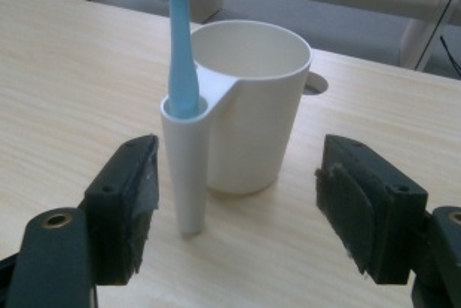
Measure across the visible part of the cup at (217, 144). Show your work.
Actual size ~ 14.0 cm
Endpoints: (191, 232), (254, 21)
Size in the image = sqrt((254 - 191)**2 + (232 - 21)**2) = 220 px
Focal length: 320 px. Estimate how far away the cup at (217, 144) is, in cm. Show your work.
Distance = focal length * actual size / size in the image = 320 * 14.0 / 220 = 20.4 cm
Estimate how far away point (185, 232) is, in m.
0.203
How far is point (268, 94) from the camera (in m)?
0.166
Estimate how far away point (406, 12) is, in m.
1.174
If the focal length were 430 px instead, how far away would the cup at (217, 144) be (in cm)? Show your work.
Distance = focal length * actual size / size in the image = 430 * 14.0 / 220 = 27.4 cm
